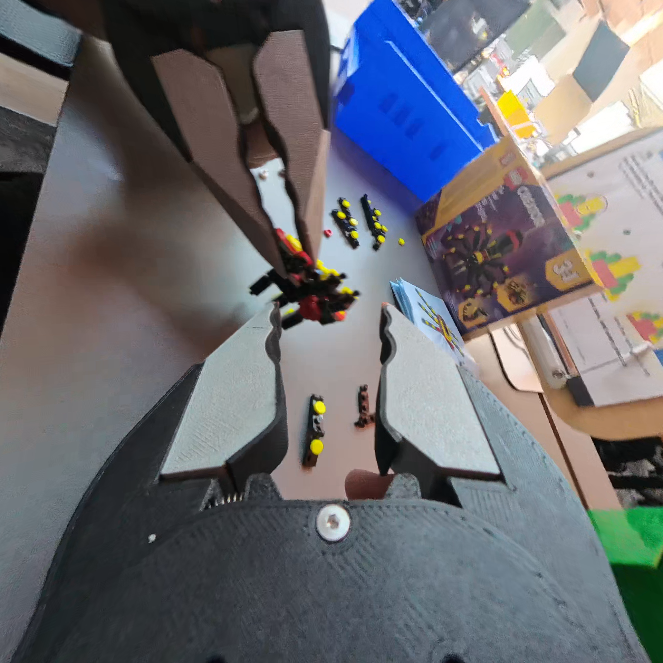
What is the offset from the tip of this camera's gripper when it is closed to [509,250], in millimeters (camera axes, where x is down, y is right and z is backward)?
(-75, 197, -155)

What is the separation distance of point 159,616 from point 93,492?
3.2 cm

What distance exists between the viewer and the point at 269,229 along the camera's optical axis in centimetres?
13.0

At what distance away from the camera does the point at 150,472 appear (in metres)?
0.061

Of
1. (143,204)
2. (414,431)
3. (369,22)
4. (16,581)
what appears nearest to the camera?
(414,431)

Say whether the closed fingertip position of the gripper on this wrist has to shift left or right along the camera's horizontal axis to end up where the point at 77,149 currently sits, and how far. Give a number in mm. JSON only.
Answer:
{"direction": "left", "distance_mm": 149}

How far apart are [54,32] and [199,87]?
0.870ft

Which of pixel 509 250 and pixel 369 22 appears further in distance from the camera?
pixel 369 22

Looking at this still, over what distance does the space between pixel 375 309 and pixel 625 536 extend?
0.986 ft

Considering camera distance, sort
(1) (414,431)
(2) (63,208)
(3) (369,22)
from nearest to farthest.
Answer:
(1) (414,431)
(2) (63,208)
(3) (369,22)

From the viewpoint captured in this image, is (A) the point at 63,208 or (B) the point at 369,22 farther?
(B) the point at 369,22

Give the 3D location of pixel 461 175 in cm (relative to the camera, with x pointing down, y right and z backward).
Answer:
(-20.1, 16.7, -35.7)

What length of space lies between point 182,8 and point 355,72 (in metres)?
0.278

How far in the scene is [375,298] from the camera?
0.284 metres

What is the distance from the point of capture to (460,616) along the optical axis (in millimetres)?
40

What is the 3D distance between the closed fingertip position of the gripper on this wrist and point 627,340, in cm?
36.2

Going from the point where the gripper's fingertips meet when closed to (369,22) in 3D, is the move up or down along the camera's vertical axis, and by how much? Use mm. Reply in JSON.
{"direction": "up", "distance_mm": 450}

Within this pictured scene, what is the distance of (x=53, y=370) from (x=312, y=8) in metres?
0.195

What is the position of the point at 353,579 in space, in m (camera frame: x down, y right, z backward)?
(0.038, 0.003, -0.043)

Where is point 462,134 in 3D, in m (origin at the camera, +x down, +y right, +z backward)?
(-0.253, 0.169, -0.358)

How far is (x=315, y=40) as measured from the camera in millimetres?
123

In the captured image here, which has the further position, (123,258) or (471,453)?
(123,258)

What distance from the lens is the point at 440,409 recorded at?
0.253 ft

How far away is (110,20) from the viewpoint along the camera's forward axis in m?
0.110

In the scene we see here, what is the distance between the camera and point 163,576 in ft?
0.142

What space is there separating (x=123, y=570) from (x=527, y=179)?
40.5cm

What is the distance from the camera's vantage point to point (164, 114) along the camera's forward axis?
4.61 inches
